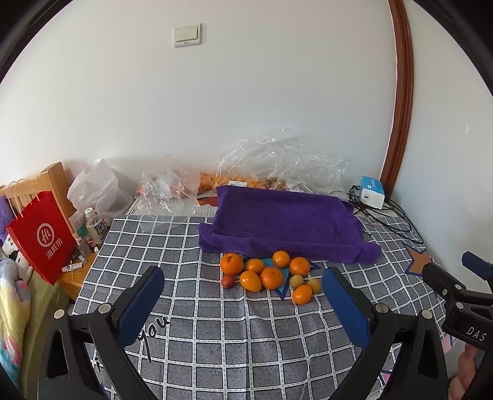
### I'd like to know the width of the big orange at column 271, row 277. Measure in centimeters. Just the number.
3.8

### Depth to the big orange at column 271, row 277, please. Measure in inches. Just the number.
12.0

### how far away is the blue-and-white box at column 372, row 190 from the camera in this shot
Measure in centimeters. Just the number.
52.7

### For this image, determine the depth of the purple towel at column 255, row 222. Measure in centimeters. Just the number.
45.6

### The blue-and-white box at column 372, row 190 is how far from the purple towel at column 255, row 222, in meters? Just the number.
0.420

